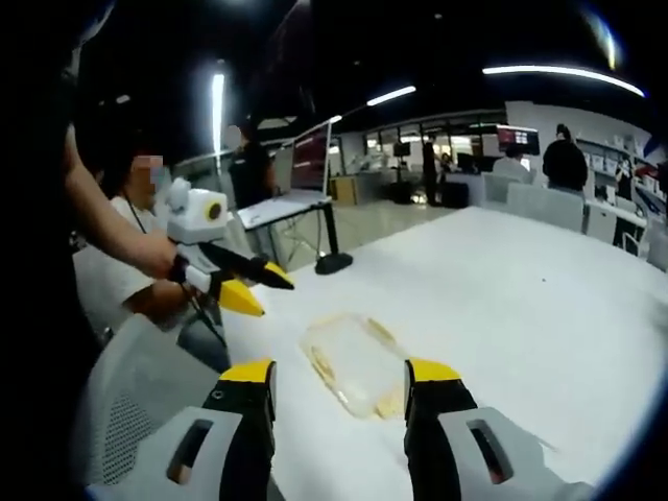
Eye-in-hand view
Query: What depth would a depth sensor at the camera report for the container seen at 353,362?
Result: Roughly 0.28 metres.
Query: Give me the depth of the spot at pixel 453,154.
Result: I'd say 3.94 metres.
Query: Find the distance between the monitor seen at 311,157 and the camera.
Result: Maybe 0.68 metres.
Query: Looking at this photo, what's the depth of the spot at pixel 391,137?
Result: That's 4.63 metres.
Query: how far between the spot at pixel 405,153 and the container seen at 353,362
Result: Straight line: 4.88 metres.
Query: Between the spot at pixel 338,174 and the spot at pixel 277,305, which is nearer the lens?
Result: Should be the spot at pixel 277,305.
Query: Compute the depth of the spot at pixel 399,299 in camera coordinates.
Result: I'd say 0.40 metres.
